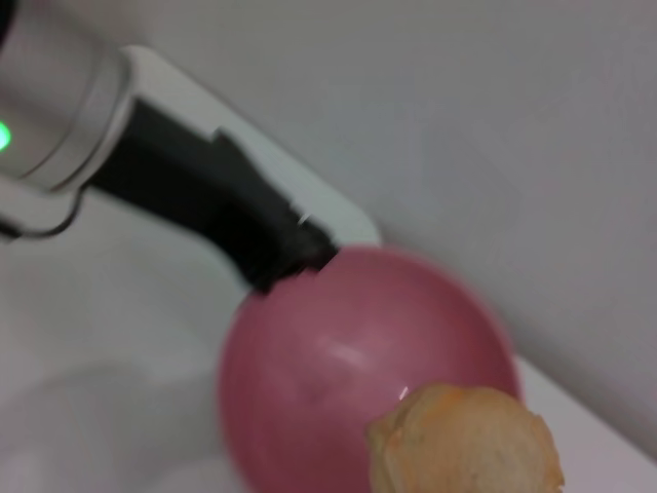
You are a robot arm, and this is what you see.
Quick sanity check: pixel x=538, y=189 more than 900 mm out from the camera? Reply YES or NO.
NO
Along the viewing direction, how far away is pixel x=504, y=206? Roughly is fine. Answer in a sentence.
Looking through the camera, pixel x=504, y=206 is about 481 mm away.
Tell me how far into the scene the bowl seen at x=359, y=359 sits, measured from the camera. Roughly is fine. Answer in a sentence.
The range from the camera to the bowl seen at x=359, y=359 is 454 mm.
